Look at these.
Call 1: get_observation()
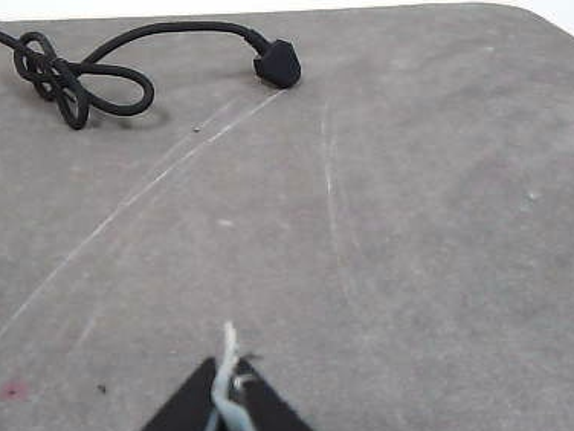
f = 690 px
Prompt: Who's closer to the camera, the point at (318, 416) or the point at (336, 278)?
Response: The point at (318, 416).

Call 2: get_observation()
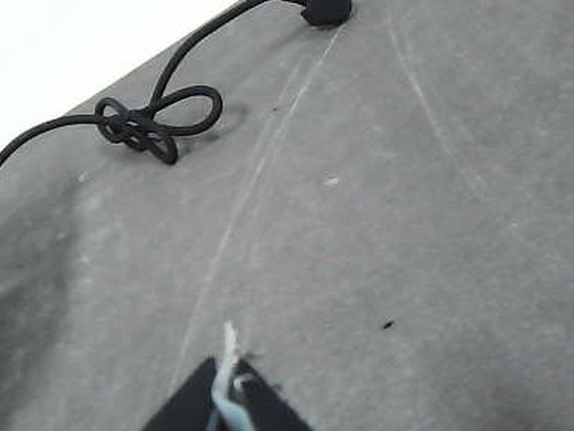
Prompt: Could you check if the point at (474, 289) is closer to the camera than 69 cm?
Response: yes

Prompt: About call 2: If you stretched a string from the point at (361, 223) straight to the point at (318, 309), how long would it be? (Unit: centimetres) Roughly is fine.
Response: Estimated: 5 cm.

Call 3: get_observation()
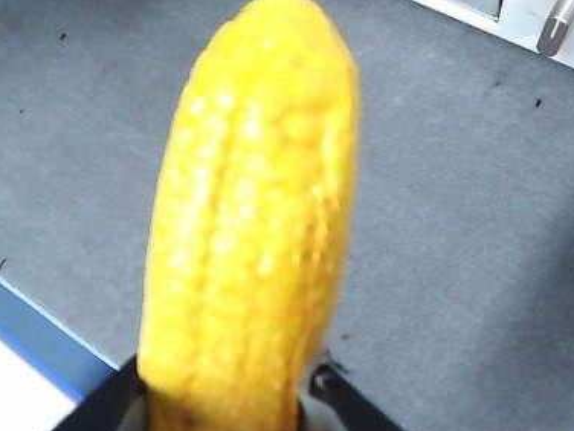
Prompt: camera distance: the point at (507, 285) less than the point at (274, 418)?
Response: no

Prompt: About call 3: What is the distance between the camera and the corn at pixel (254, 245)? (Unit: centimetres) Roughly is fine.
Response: About 11 cm.

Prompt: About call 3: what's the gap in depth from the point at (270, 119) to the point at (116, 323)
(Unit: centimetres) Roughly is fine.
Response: 29 cm, approximately.

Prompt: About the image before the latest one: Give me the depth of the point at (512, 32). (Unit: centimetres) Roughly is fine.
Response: Roughly 41 cm.

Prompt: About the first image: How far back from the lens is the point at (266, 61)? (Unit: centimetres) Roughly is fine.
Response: Around 54 cm.

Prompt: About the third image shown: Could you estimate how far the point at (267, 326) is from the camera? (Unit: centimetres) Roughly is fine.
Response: I'd estimate 11 cm.

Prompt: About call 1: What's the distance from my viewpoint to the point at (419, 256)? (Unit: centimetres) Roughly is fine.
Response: 37 cm from the camera.

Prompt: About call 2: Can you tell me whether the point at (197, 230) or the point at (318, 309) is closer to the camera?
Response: It looks like the point at (318, 309) is nearer.

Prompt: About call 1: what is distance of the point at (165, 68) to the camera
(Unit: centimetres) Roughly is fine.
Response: The camera is 59 cm from the point at (165, 68).

